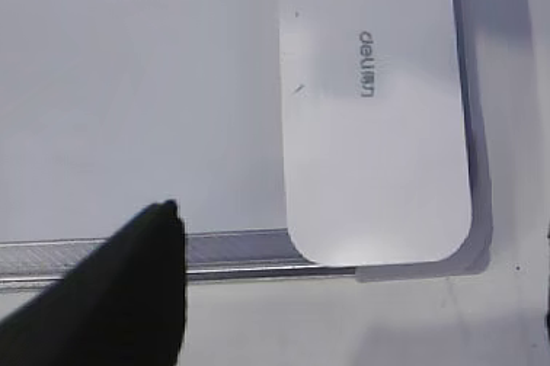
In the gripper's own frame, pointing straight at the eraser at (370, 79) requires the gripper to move down.
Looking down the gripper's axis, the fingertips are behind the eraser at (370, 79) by 12.1 centimeters.
